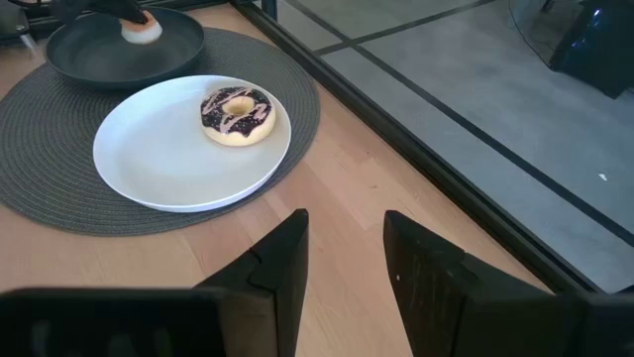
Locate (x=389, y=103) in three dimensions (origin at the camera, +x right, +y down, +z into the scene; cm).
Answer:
(41.9, -44.4, 191.6)

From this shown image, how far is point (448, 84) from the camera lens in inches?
82.28

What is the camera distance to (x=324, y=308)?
255 mm

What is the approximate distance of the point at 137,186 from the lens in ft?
0.97

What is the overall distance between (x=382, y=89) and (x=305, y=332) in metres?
1.92

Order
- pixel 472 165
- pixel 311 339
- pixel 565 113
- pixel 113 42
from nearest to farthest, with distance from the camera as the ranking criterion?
pixel 311 339, pixel 113 42, pixel 472 165, pixel 565 113

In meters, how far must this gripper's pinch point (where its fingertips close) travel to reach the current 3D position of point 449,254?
0.04

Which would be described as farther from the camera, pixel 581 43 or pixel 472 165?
pixel 581 43

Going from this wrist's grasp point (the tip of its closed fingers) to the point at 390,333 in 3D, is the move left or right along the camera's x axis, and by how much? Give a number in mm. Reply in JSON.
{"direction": "right", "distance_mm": 44}

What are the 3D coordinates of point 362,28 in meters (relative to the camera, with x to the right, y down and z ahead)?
(0.333, -1.172, 2.509)

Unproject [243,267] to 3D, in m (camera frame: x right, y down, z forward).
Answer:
(-0.016, 0.019, 0.067)

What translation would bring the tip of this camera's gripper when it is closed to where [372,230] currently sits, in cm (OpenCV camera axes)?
(4.0, 3.1, 19.5)

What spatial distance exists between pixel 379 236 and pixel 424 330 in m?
0.23

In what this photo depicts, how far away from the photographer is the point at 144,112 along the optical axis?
14.30 inches

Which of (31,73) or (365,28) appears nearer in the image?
(31,73)

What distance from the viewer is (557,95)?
2094 millimetres

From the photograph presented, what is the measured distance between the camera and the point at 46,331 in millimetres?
34

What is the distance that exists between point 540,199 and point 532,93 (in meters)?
0.93

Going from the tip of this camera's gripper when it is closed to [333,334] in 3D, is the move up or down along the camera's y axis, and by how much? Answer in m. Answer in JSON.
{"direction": "down", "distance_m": 0.100}

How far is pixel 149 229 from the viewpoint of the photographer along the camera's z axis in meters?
0.28

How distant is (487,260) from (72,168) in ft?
1.35

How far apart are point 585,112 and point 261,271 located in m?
2.60

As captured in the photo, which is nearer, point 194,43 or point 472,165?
point 194,43

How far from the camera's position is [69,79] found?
1.325 ft

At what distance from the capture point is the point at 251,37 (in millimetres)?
511

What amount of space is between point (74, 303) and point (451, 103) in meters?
2.15

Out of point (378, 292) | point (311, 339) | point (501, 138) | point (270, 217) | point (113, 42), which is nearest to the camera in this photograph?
point (311, 339)
